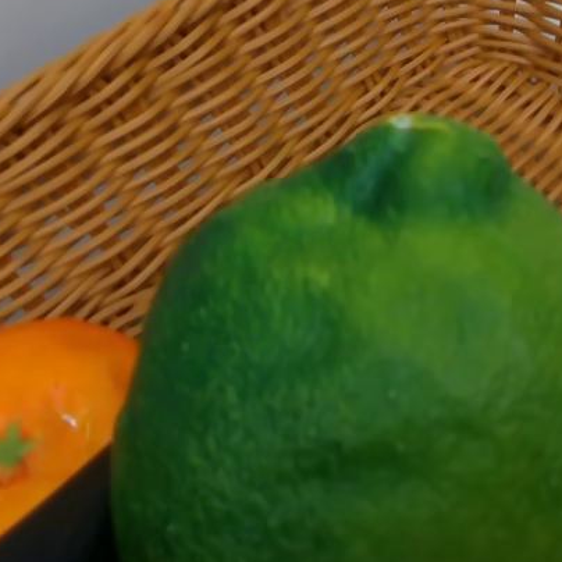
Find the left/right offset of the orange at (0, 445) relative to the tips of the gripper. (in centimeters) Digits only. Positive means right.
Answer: -6.3
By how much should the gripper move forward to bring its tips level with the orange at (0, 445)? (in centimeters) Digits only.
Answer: 1.5
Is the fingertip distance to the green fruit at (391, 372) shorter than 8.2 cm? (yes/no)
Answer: Yes.
